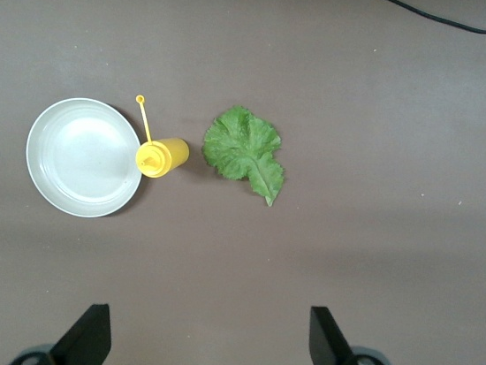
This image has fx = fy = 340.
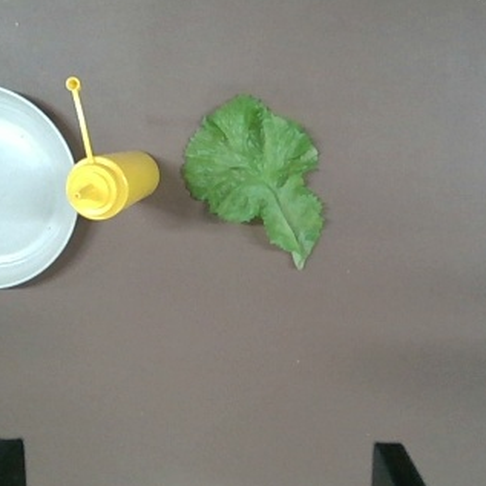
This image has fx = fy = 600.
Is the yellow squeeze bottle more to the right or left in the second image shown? Left
